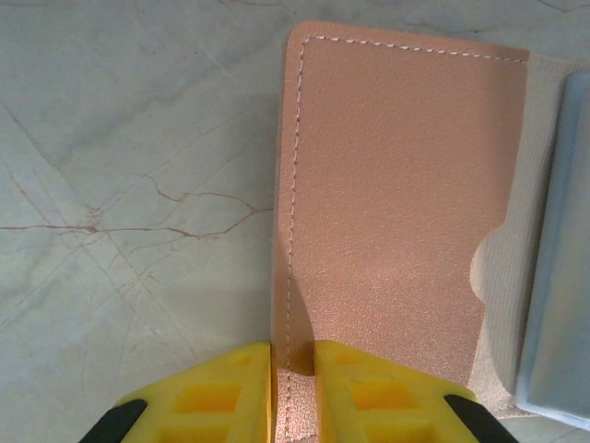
> So how far away from us is the surface at 42,218 in this picture? Give it in mm.
88
> Tell me how far into the scene the surface at 298,98 sits, measured from the camera. Give it in mm.
85
> how far is the surface at 452,330 from the surface at 572,71 in real life
Give it in mm.
77
> distance from camera to the surface at 397,92? Give it in mm.
89
> Please tell me the depth of the surface at 413,333 as seen from the camera. Give it in mm.
99
> Camera-to-surface at 572,71 range? Give it in mm.
96
> Say how far the surface at 413,333 is from the surface at 397,92. Give it in mm.
64
> Distance from camera to the surface at 452,330: does it exceed 200mm? Return a boolean.
False
